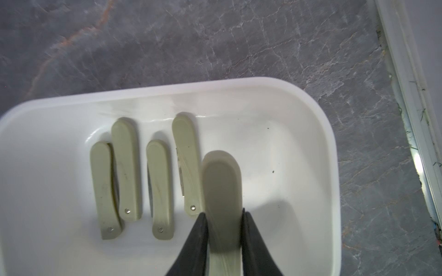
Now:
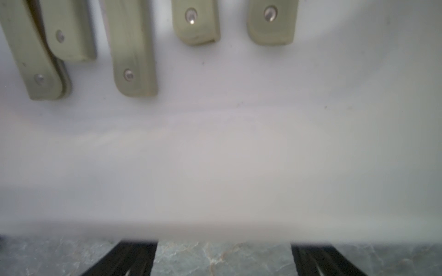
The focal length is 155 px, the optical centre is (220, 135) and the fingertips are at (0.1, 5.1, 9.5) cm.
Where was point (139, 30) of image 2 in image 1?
[167, 214]
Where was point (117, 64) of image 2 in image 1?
[155, 225]
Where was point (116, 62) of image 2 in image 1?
[155, 224]
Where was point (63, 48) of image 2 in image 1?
[128, 216]
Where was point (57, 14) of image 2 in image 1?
[127, 203]
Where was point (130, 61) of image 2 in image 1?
[163, 224]
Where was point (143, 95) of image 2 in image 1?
[166, 239]
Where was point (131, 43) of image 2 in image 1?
[164, 217]
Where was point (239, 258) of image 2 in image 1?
out of view
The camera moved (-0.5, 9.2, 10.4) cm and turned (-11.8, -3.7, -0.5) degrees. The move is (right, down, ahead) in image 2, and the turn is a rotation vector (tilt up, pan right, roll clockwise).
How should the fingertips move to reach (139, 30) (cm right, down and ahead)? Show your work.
Same point in image 1: (167, 214)
Lens distortion: small, but non-square pixels can throw off triangulation
Estimated depth: about 7.9 cm
Right of the camera: about -4.2 cm
Down from the camera: about -5.0 cm
Offset = (right, down, depth) - fingertips = (-4.2, -5.0, 7.9) - (0.1, 5.1, 9.5) = (-4.3, -10.1, -1.6) cm
Would the fingertips close on that exact spot? no
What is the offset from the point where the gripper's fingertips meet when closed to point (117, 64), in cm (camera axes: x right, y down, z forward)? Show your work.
Same point in image 1: (155, 225)
Lens distortion: small, but non-square pixels can throw off triangulation
Estimated depth: about 8.5 cm
Right of the camera: about -5.7 cm
Down from the camera: about -3.6 cm
Offset = (right, down, depth) - fingertips = (-5.7, -3.6, 8.5) - (0.1, 5.1, 9.5) = (-5.8, -8.7, -1.0) cm
Would the fingertips close on that exact spot? no
